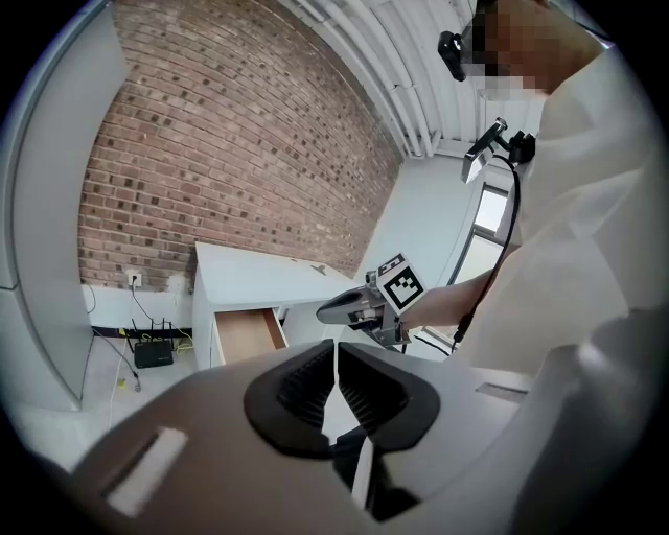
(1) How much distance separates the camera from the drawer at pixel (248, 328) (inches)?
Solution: 26.8in.
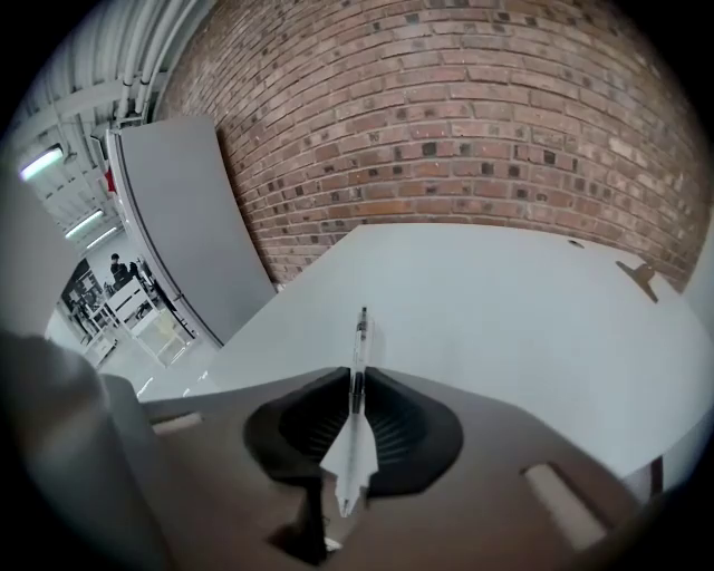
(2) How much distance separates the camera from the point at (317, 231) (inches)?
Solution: 30.4in.
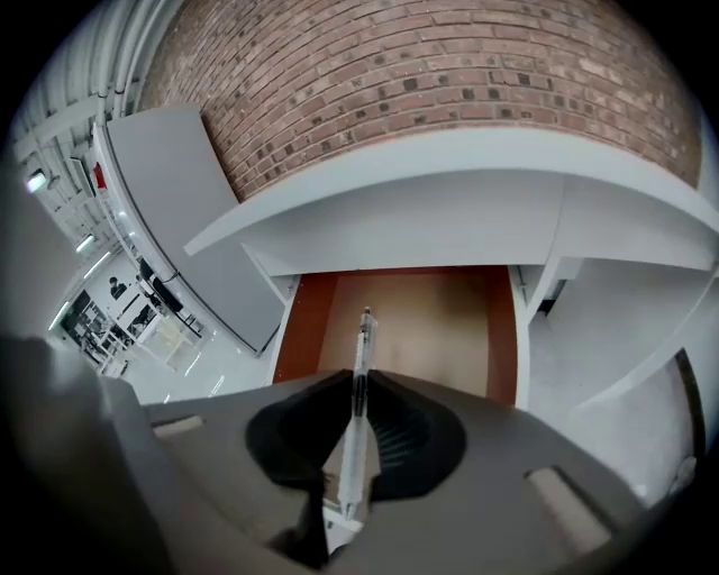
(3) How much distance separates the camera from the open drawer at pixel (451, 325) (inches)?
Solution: 9.6in.
